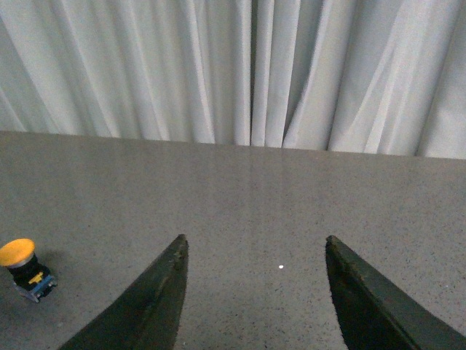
Tell me how the hand must move, in its own frame, to be at the yellow button located at [17, 251]. Measure in millimetres. Answer: 252 mm left, 163 mm down, 162 mm forward.
